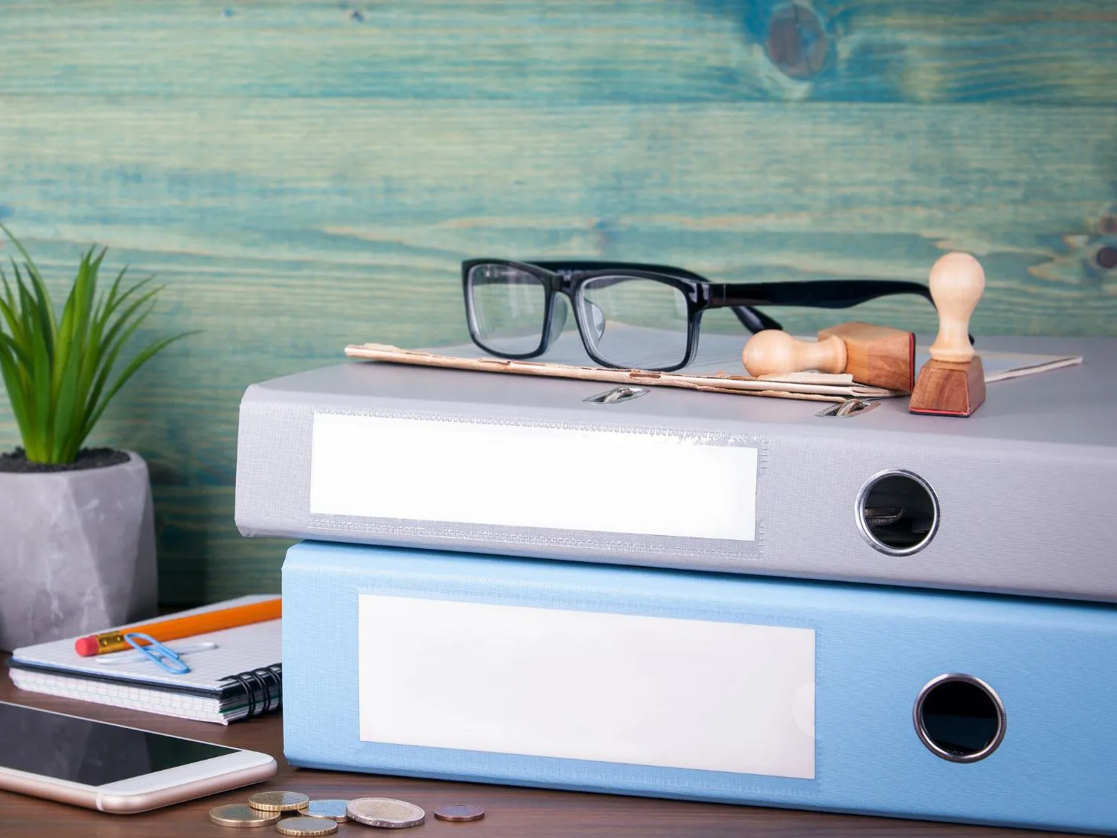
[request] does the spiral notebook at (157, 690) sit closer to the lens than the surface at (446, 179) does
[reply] yes
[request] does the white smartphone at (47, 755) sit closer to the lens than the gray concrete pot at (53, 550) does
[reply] yes
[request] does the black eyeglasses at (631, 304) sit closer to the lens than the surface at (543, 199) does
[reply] yes
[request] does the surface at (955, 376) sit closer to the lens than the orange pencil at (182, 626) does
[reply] yes
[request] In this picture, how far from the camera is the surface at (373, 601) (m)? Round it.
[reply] 0.71 meters.
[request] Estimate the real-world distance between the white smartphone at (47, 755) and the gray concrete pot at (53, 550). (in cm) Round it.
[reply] Approximately 17 centimeters.
